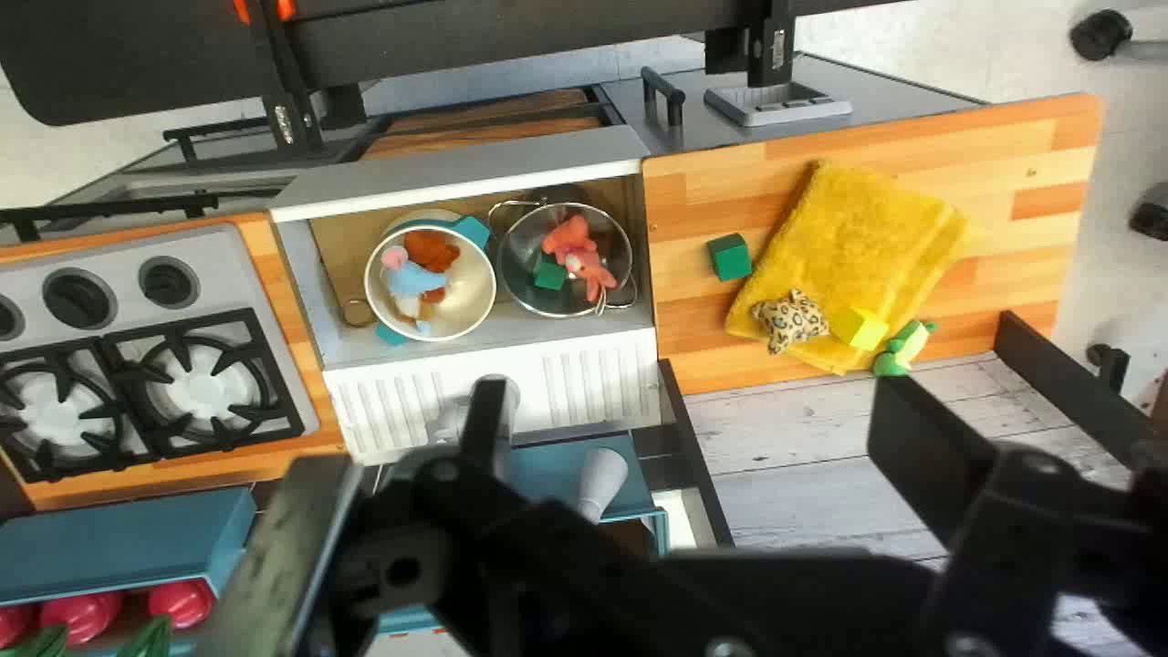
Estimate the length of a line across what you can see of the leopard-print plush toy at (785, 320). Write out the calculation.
Physical size ≈ 5.0 cm
Edges: (766, 329), (818, 307)
Apparent size = √((818 - 766)² + (329 - 307)²) = 56 px
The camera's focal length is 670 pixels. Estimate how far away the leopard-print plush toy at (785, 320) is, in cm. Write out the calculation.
Distance from the camera = focal length · physical size / apparent size = 670 · 5.0 / 56 = 59.8 cm
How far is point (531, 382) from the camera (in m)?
0.662
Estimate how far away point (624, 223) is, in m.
0.675
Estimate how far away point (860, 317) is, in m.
0.625
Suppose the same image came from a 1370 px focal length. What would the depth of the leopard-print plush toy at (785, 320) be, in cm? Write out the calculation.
Distance from the camera = focal length · physical size / apparent size = 1370 · 5.0 / 56 = 122.3 cm
